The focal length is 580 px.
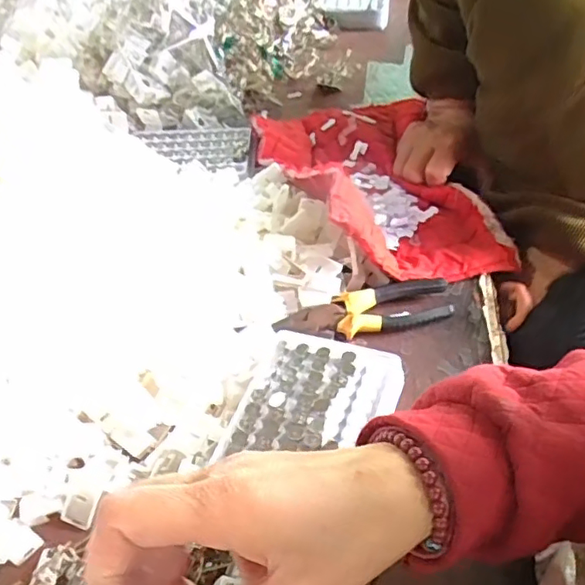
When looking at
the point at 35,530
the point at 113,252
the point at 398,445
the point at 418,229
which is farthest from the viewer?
the point at 418,229

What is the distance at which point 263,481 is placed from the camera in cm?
20.9

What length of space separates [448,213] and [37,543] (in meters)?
0.42

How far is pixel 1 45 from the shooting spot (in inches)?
27.62

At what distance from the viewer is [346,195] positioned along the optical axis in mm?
471

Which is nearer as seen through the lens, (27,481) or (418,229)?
(27,481)

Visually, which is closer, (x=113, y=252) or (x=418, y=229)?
(x=113, y=252)

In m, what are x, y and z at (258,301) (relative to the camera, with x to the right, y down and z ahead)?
(-0.025, 0.009, 0.480)

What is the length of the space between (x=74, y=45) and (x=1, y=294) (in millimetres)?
315

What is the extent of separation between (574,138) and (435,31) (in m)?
0.21

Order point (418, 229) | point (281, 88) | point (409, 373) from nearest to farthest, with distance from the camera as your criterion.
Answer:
1. point (409, 373)
2. point (418, 229)
3. point (281, 88)

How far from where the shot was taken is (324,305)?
0.48 metres

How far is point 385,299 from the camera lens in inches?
19.05

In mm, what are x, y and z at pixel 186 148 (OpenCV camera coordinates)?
(-100, -138, 634)

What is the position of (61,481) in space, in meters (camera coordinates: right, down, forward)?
(-0.149, 0.125, 0.395)

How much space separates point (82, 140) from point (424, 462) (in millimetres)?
422

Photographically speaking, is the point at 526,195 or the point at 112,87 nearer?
the point at 526,195

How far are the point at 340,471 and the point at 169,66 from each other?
1.791 feet

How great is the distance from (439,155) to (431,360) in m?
0.23

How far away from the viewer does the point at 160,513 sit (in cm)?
20.3

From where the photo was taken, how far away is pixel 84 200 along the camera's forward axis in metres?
0.51

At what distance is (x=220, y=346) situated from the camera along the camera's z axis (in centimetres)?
45.1

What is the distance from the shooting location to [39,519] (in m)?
0.39
